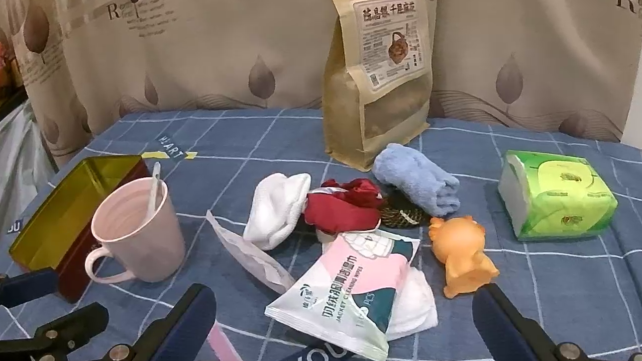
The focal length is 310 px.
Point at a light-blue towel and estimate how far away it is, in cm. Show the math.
Location: (402, 167)
Opposite edges: (379, 153), (459, 205)
Size in the image = sqrt((459 - 379)^2 + (205 - 153)^2) = 95 px
True size ≈ 11.2 cm
Distance from the camera = focal length * true size / size in the image = 310 * 11.2 / 95 = 36.5 cm
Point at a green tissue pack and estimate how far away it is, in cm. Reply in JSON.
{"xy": [554, 197], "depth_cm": 26.5}
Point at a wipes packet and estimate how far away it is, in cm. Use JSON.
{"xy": [341, 302], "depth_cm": 20.3}
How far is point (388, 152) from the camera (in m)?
0.363
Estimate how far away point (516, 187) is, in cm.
29.8
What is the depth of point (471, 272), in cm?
23.8
